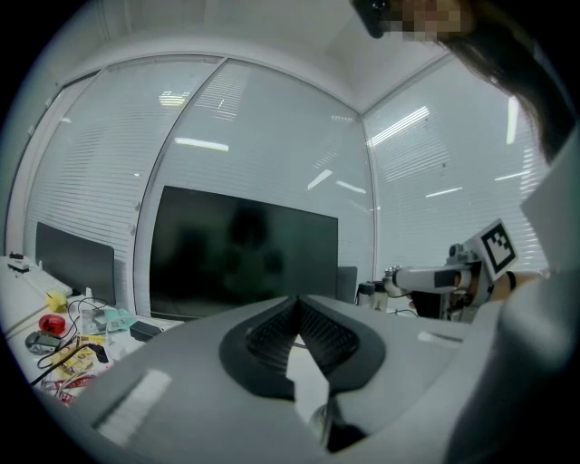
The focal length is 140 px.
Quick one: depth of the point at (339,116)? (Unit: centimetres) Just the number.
89.2

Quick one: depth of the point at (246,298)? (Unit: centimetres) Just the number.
35.2

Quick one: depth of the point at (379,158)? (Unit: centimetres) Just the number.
87.3

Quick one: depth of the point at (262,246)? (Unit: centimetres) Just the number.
39.4

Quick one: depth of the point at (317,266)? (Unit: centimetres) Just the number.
47.2

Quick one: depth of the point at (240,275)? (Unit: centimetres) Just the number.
35.4

